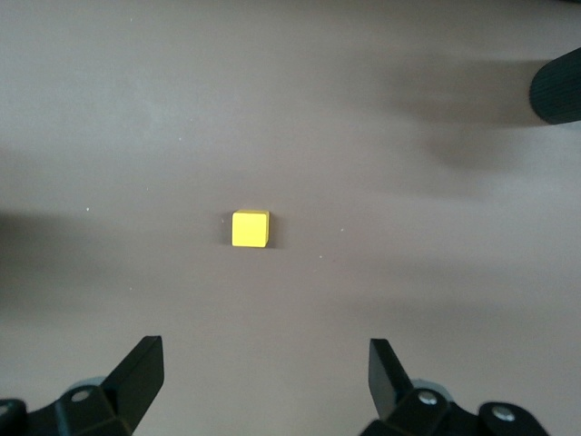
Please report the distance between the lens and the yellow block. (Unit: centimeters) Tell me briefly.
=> The distance between the lens and the yellow block is 50.9cm.
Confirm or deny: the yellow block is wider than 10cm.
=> No
